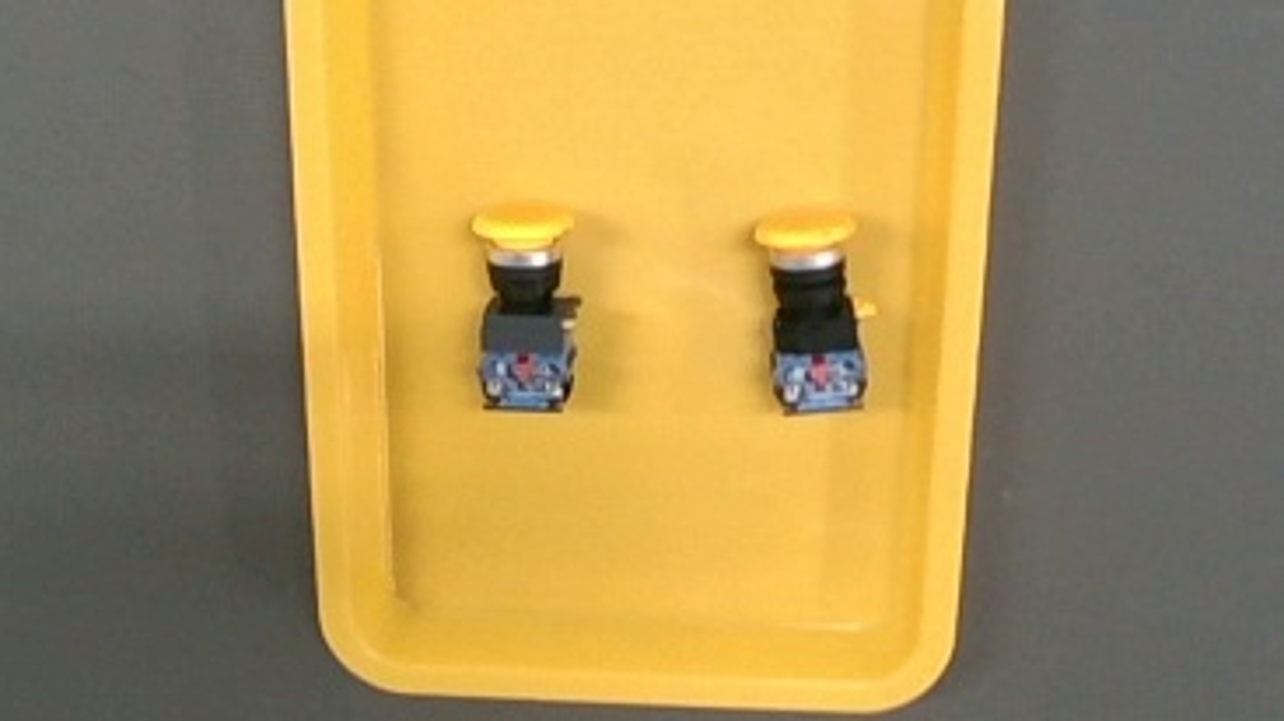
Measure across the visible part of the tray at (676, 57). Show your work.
True span ≈ 26.5 cm
Opposite edges: (302, 283), (981, 298)
Span in pixels = √((981 - 302)² + (298 - 283)²) = 679 px
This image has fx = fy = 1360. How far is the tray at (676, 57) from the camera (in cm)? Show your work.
Depth = focal length · true span / span in pixels = 1360 · 26.5 / 679 = 53.1 cm
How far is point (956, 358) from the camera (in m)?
0.525
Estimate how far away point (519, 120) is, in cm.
54.0
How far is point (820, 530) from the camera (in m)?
0.577
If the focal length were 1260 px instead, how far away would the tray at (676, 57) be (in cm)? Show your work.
Depth = focal length · true span / span in pixels = 1260 · 26.5 / 679 = 49.2 cm
